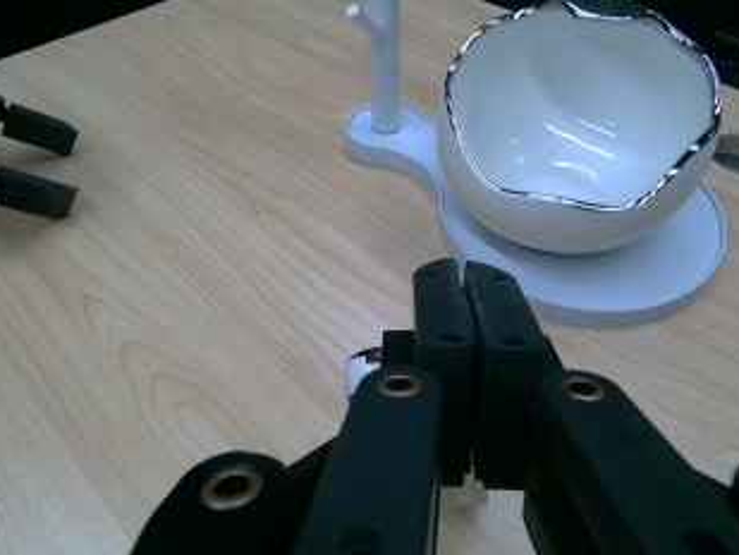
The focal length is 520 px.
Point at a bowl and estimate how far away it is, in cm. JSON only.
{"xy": [577, 120], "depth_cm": 30.7}
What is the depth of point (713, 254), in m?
0.287
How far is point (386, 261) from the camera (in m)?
0.303
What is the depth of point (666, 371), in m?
0.255
